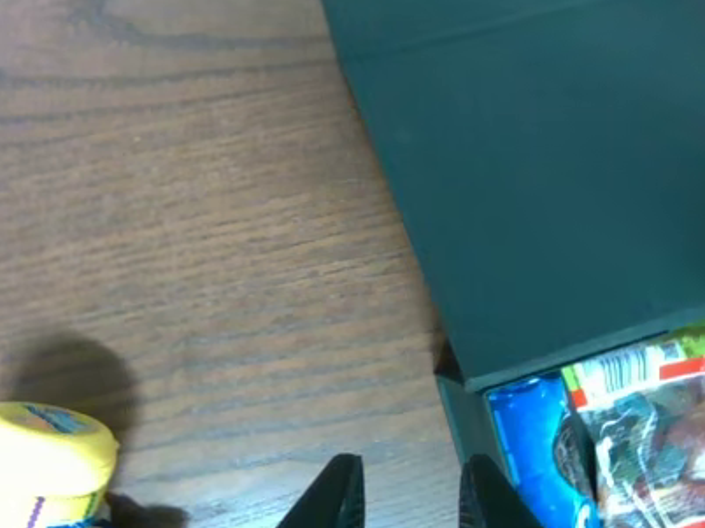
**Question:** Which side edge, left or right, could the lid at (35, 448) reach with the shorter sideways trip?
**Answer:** left

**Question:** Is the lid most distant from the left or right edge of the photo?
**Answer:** right

